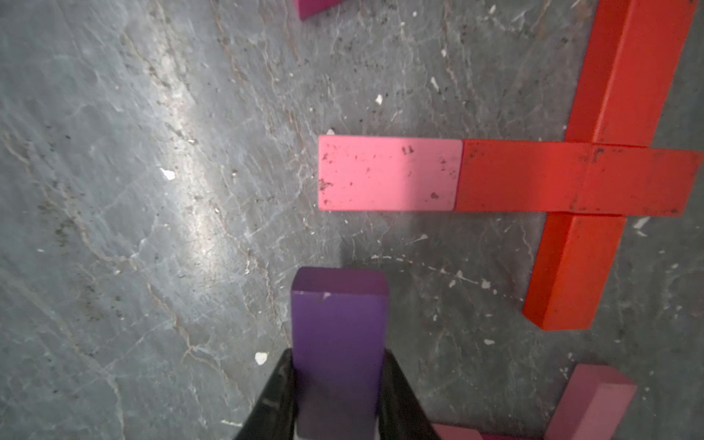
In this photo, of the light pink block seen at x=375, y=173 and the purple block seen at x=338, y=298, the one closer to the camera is the purple block.
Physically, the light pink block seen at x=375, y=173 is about 6.0 cm in length.
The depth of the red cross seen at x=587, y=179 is 11.4 cm.
